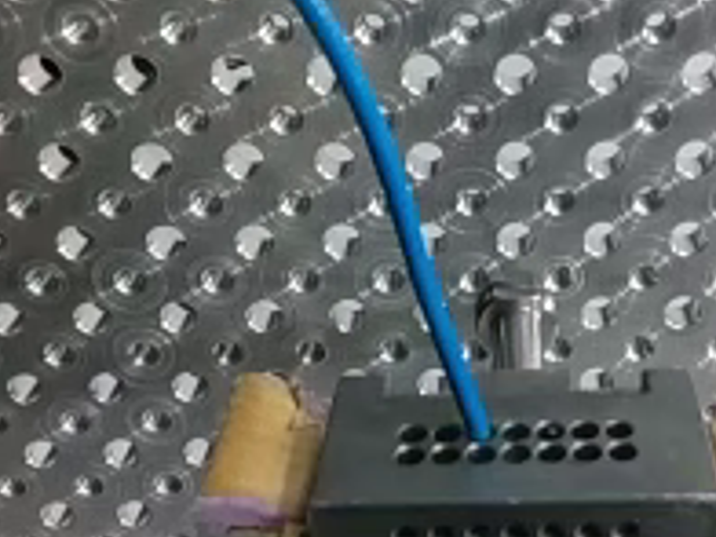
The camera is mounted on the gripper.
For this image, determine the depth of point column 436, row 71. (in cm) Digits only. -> 23.5
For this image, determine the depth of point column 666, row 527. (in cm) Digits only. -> 10.0
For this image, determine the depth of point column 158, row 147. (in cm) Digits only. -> 25.0
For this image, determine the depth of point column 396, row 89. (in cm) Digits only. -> 23.8
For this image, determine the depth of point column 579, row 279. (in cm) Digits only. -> 25.7
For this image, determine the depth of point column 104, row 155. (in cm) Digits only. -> 25.3
